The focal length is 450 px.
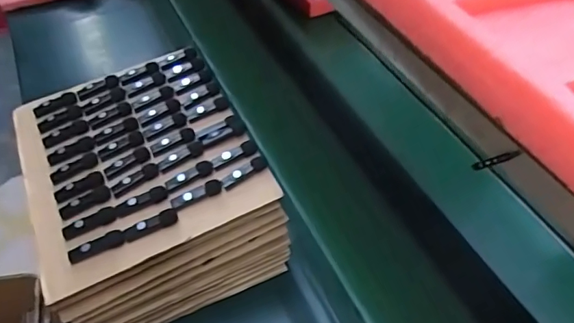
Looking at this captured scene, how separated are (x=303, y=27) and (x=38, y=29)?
2.310 feet

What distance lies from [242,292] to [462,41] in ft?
1.71

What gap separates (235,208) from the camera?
561 millimetres

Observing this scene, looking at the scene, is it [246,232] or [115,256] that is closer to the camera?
[115,256]

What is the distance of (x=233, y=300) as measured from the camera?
70.7 centimetres

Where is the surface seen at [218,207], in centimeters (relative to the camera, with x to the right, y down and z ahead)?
(-8.6, 5.7, 57.0)

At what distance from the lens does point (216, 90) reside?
70.4cm

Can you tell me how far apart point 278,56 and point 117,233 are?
783 millimetres

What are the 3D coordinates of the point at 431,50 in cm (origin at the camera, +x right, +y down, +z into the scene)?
(11.2, -8.6, 35.4)

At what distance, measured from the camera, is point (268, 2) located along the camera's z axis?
1283 mm

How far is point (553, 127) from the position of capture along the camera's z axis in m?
0.27

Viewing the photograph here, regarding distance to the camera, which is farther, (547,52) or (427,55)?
(427,55)

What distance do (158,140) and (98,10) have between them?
30.32 inches

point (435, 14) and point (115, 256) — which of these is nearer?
point (435, 14)

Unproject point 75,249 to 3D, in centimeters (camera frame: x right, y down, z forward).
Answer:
(-25.0, 10.4, 53.5)

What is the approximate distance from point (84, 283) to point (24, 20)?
1.00 metres

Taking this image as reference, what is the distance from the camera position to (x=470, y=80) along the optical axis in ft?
1.06

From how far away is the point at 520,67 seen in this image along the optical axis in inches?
11.37

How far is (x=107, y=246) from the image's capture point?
543mm

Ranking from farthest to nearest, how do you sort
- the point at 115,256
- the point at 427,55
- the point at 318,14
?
the point at 318,14
the point at 115,256
the point at 427,55

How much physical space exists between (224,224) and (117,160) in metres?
0.18

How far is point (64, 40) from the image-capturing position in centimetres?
115.3

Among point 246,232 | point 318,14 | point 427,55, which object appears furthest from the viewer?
point 318,14
